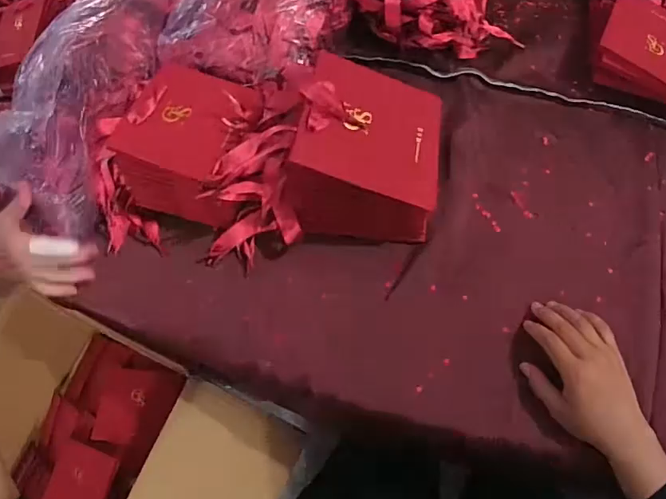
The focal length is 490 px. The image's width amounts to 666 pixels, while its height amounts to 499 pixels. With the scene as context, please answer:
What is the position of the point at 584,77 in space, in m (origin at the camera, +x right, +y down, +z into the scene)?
(0.334, -0.225, 0.557)

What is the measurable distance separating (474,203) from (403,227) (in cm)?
9.1

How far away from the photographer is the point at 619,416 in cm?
33.7

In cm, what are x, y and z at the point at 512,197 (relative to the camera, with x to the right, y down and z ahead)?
(19.4, -5.6, 50.2)

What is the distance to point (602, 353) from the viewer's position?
37.7cm

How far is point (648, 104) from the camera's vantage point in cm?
50.1

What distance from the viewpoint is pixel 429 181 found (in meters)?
0.468

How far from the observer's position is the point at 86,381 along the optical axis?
2.681 feet

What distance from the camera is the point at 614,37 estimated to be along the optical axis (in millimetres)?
501

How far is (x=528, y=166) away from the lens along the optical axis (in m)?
0.517

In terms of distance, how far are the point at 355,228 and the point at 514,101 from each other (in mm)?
264

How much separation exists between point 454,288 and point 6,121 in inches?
22.06

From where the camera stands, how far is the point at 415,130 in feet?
1.560

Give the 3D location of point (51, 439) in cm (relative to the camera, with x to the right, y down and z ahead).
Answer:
(-51.0, 35.1, 74.1)

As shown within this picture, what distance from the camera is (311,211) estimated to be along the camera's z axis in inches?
18.83
